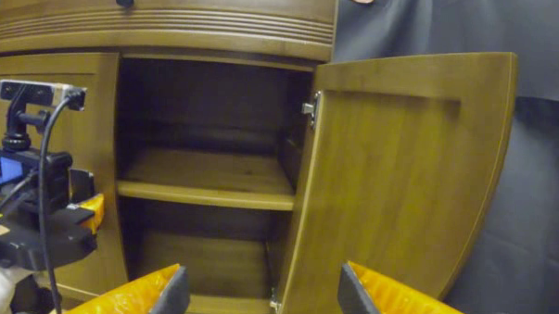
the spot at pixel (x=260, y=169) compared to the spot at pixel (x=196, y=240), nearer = the spot at pixel (x=260, y=169)
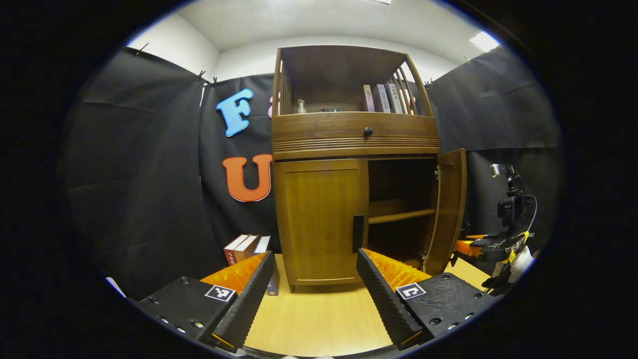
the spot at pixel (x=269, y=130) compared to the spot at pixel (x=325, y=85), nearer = the spot at pixel (x=325, y=85)
